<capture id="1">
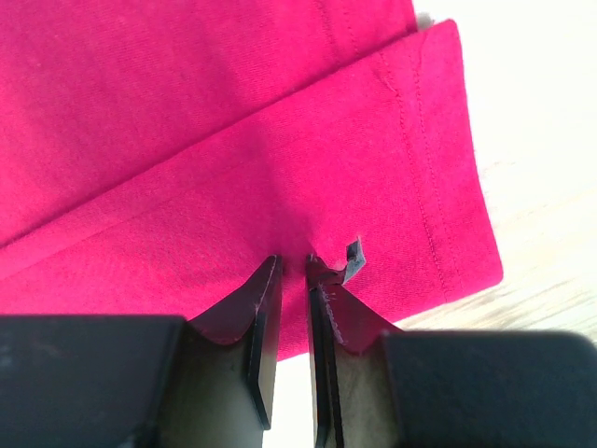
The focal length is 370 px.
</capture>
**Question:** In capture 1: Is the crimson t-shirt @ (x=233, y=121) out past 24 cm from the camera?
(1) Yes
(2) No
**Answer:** (2)

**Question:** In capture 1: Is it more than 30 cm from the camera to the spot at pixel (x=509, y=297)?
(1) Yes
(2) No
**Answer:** (2)

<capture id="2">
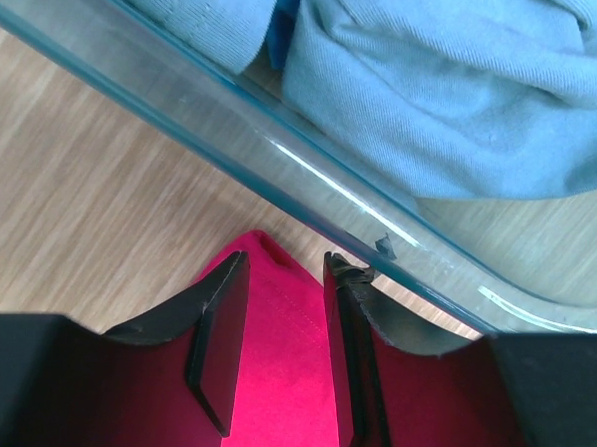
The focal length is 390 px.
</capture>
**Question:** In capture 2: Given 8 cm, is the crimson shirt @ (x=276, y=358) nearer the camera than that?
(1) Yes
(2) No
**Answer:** (2)

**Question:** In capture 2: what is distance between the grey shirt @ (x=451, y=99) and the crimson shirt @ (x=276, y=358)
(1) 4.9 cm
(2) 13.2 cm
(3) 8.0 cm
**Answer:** (2)

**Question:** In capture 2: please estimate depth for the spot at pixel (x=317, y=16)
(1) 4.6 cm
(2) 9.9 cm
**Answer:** (2)

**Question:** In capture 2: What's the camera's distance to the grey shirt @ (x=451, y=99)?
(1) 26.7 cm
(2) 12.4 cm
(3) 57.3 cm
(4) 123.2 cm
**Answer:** (2)

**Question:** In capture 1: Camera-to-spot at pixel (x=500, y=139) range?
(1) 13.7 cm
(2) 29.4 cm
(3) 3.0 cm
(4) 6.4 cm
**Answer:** (1)

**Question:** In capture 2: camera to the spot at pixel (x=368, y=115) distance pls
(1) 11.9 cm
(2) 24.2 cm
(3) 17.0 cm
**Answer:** (1)

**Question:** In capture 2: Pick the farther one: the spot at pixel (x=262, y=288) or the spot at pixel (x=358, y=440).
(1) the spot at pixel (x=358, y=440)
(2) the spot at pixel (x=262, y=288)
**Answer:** (2)

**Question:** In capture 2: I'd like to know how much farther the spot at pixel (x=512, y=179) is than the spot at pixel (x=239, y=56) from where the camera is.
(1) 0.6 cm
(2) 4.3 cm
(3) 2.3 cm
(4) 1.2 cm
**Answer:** (2)

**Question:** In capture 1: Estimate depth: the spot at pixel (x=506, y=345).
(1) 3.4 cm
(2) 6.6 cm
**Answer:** (1)

